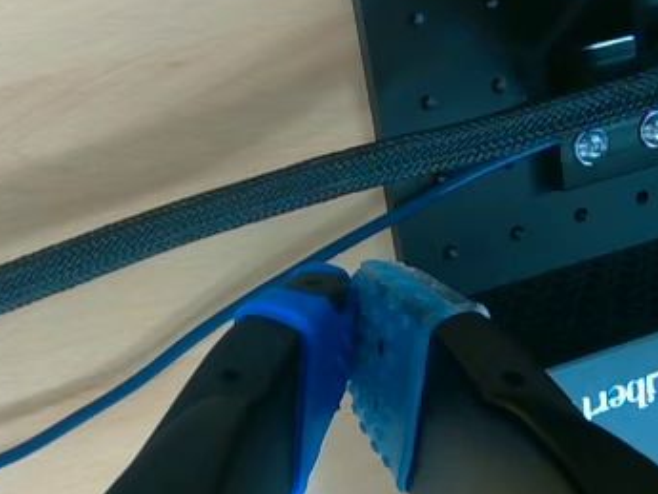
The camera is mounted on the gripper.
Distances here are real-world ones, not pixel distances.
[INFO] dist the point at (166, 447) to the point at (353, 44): 9.0 in.
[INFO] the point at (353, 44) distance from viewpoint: 11.1 in.
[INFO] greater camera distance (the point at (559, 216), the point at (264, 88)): The point at (559, 216).
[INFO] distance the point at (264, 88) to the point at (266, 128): 0.6 in.
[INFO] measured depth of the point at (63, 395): 10.8 in.
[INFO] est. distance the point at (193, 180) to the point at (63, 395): 3.7 in.
